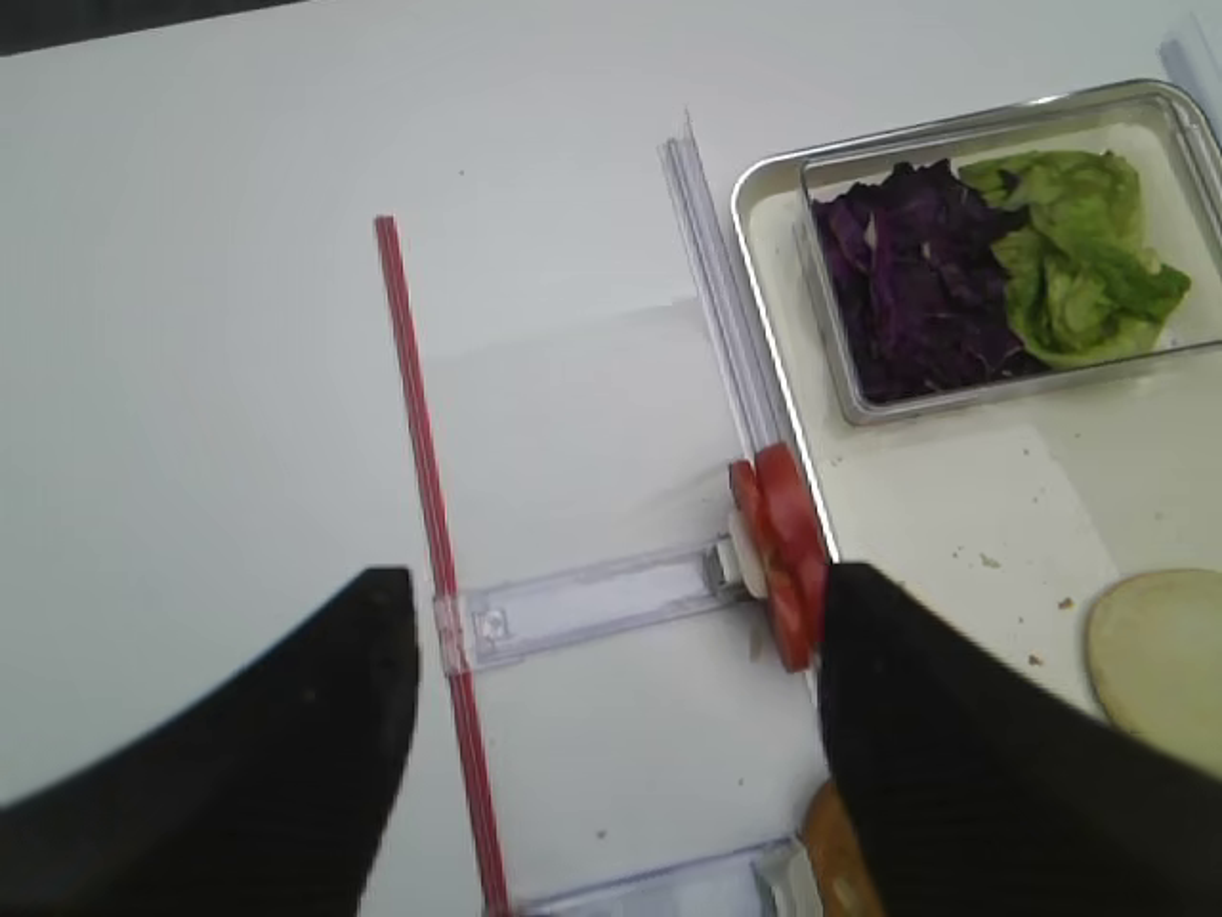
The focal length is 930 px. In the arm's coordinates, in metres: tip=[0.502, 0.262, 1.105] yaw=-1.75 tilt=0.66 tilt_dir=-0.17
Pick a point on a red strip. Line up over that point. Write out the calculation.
Red strip: at (472, 755)
Spot straight below the gripper: (617, 676)
Offset right in the picture ≈ -0.068 m
Offset up in the picture ≈ -0.035 m
Picture right, in the arm's axes = (cos(yaw), sin(yaw)) = (cos(-1.75), sin(-1.75)) = (-0.178, -0.984)
Picture up, in the arm's axes = (-sin(yaw), cos(yaw)) = (0.984, -0.178)
Move = offset right × picture right + offset up × picture up = -0.068 × (-0.178, -0.984) + (-0.035) × (0.984, -0.178) = (-0.022, 0.073) m
Target = tip + move = (0.502, 0.262) + (-0.022, 0.073) = (0.480, 0.335) m
Length of the move = √((-0.022)² + 0.073²) = 0.076 m
Lined up already (within 0.02 m)? 0.076 ≥ 0.02, so no
